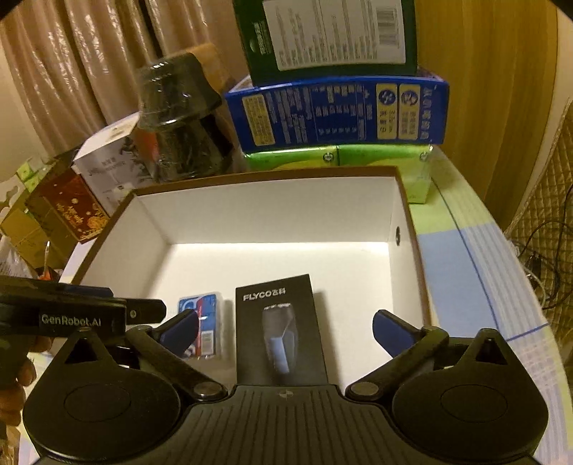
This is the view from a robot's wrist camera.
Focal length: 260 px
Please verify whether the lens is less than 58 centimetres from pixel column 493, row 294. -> yes
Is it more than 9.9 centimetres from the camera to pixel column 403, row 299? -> yes
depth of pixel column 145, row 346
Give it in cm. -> about 7.4 centimetres
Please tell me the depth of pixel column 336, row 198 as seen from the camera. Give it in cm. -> about 28.4 centimetres
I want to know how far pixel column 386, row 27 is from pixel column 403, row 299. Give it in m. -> about 0.289 metres
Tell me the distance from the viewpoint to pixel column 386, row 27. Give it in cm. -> about 20.1 centimetres
